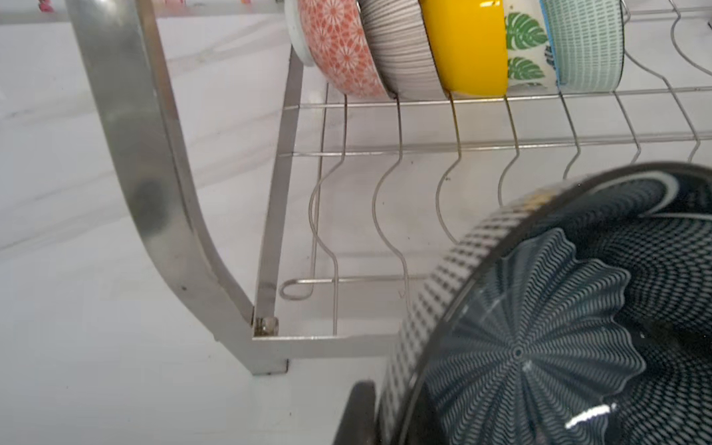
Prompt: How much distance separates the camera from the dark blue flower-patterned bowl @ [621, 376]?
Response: around 12.7 centimeters

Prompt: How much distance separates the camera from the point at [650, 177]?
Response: around 8.6 centimeters

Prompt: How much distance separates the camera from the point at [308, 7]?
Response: around 25.2 centimeters

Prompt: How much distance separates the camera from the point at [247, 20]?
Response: around 43.6 centimeters

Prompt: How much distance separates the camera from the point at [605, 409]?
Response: around 12.8 centimeters

